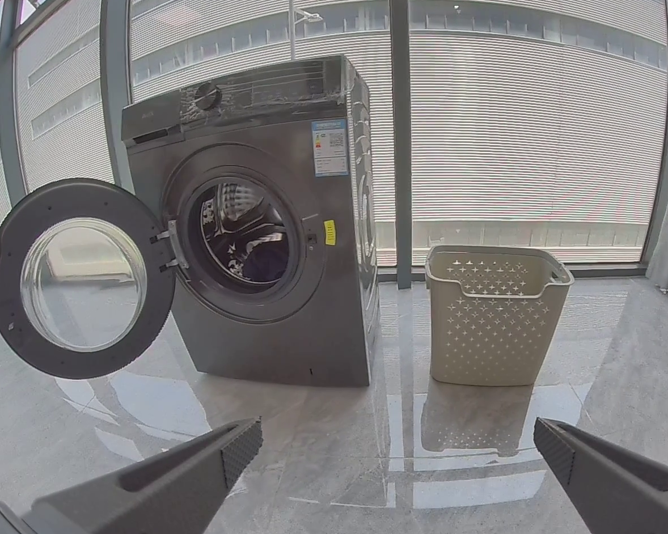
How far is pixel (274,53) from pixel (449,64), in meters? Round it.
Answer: 0.77 m
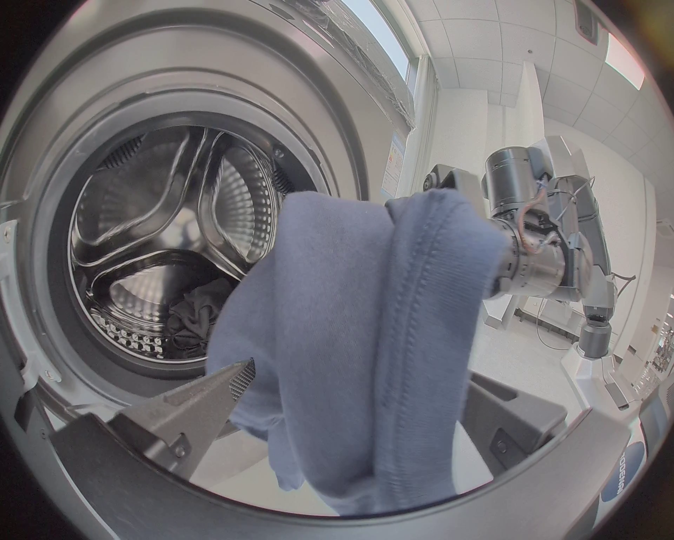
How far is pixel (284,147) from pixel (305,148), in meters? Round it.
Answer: 0.02 m
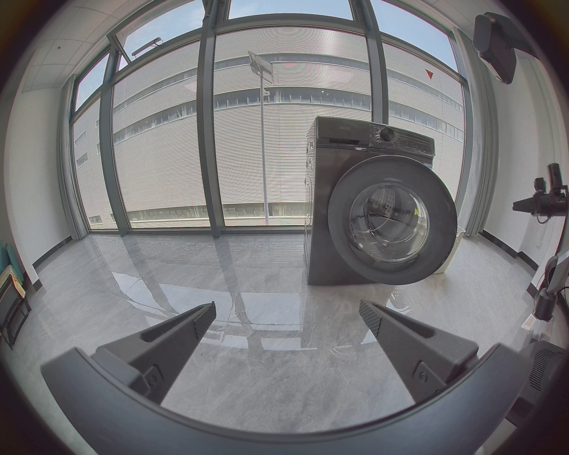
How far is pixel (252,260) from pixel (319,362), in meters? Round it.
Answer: 0.77 m
